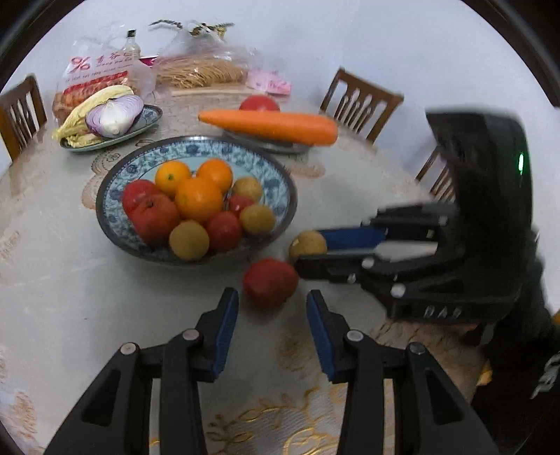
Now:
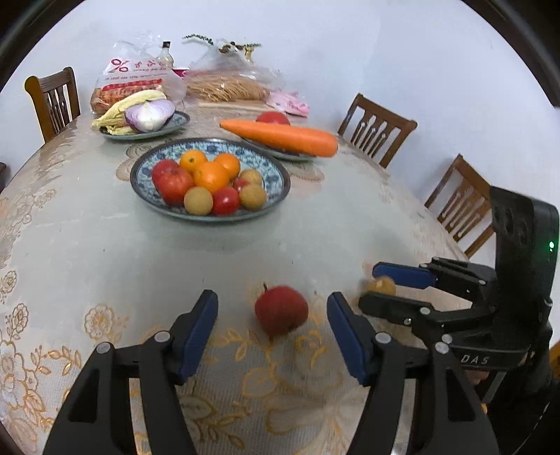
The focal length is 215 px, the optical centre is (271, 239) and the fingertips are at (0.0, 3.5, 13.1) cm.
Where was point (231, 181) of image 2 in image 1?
[224, 196]
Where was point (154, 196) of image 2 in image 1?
[129, 232]
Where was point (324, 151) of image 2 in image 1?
[323, 139]
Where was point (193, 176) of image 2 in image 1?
[176, 202]
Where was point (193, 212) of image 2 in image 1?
[184, 257]
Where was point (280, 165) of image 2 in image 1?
[278, 163]
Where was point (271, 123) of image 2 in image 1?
[258, 110]
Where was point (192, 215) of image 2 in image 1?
[183, 261]
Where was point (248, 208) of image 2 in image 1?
[253, 236]
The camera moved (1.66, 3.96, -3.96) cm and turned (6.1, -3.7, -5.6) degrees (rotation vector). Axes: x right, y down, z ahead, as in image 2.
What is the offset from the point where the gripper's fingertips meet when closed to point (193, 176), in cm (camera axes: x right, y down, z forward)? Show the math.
Match in image 1: (176, 202)
Lens distortion: small
With the camera's turn undone = (176, 202) rotated by (-6.1, 3.7, 5.6) degrees = (196, 218)
Shift in y = 218 - 176 = 42 px
Pixels from centre = 218 - 239 = -21 px
Depth = (focal length * move down - pixels from centre * move ahead) / shift = (215 * 3.96 - (-21) * (-3.96)) / 42 = (851.4 - 83.16) / 42 = 768.24 / 42 = 18.3 cm
Right of the camera: about -7.2 cm
Down from the camera: about -5.8 cm
From the fingertips = (right, down, depth) - fingertips = (-7.2, -5.8, 18.3) - (0.0, 3.5, 13.1) = (-7.2, -9.3, 5.2) cm
Between the fingers? no
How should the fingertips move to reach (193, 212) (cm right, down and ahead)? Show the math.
Match in image 1: (184, 257)
Lens distortion: small
With the camera's turn undone = (184, 257) rotated by (-6.1, 3.7, 5.6) degrees = (196, 272)
Shift in y = 272 - 212 = 60 px
Pixels from centre = 272 - 239 = 33 px
Depth = (focal length * move down - pixels from centre * move ahead) / shift = (215 * 3.96 - 33 * (-3.96)) / 60 = (851.4 - (-130.68)) / 60 = 982.08 / 60 = 16.4 cm
Right of the camera: about -6.3 cm
Down from the camera: about -2.2 cm
From the fingertips = (right, down, depth) - fingertips = (-6.3, -2.2, 16.4) - (0.0, 3.5, 13.1) = (-6.3, -5.7, 3.3) cm
Between the fingers? no
